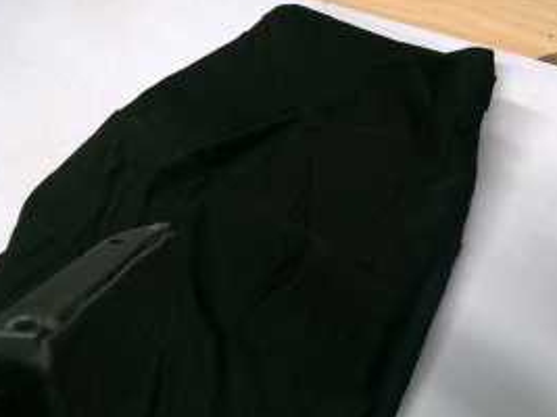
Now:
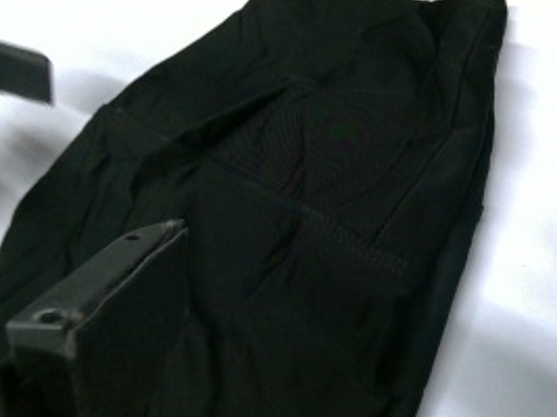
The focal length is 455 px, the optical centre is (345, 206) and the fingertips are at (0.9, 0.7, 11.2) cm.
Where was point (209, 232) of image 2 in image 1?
[219, 244]
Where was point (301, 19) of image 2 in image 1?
[309, 50]
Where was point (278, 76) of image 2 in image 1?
[286, 102]
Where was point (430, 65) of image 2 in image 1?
[427, 116]
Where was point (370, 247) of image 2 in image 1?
[366, 273]
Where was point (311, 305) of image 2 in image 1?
[312, 319]
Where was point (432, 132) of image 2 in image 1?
[425, 176]
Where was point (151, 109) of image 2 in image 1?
[166, 122]
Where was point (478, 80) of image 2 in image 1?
[468, 135]
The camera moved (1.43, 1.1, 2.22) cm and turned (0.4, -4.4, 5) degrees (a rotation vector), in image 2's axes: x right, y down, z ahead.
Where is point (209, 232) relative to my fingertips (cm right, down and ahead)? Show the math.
In image 1: (219, 244)
Lens distortion: small
With the camera's turn undone = (219, 244) rotated by (-0.4, 4.4, -5) degrees = (260, 256)
Shift in x = 260 − 209 = 51 px
Pixels from centre = 260 − 345 = -85 px
Depth = (focal length × move right − pixels from centre × move ahead) / shift = (455 × 1.43 − (-85) × 2.22) / 51 = (650.65 − (-188.7)) / 51 = 839.35 / 51 = 16.5 cm
Right of the camera = (x − centre x) × depth / focal length = (209 − 345) × 16.5 / 455 = -4.9 cm
Down from the camera = (y − centre y) × depth / focal length = (232 − 206) × 16.5 / 455 = 0.9 cm
Offset = (right, down, depth) − fingertips = (-4.9, 0.9, 16.5) − (0.9, 0.7, 11.2) = (-5.8, 0.2, 5.3) cm
Between the fingers? no
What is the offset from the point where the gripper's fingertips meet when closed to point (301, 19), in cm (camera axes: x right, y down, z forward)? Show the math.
In image 1: (309, 50)
Lens distortion: small
With the camera's turn undone = (309, 50) rotated by (-0.4, 4.4, -5) degrees = (331, 56)
Shift in y = 56 − 19 = 37 px
Pixels from centre = 56 − 206 = -150 px
Depth = (focal length × move down − pixels from centre × move ahead) / shift = (455 × 1.1 − (-150) × 2.22) / 37 = (500.5 − (-333)) / 37 = 833.5 / 37 = 22.5 cm
Right of the camera = (x − centre x) × depth / focal length = (301 − 345) × 22.5 / 455 = -2.2 cm
Down from the camera = (y − centre y) × depth / focal length = (19 − 206) × 22.5 / 455 = -9.2 cm
Offset = (right, down, depth) − fingertips = (-2.2, -9.2, 22.5) − (0.9, 0.7, 11.2) = (-3.1, -9.9, 11.3) cm
Between the fingers? no
